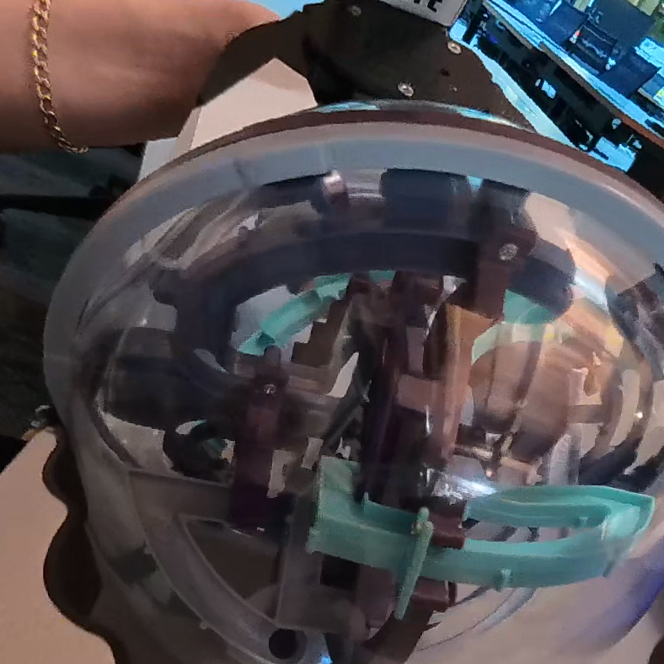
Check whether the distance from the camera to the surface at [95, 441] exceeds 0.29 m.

no

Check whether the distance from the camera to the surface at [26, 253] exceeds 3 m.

no

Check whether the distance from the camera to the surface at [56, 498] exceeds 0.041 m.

yes

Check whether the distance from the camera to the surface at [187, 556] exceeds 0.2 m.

no

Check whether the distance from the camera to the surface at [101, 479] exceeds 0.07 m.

yes

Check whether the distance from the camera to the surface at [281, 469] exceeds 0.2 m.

no

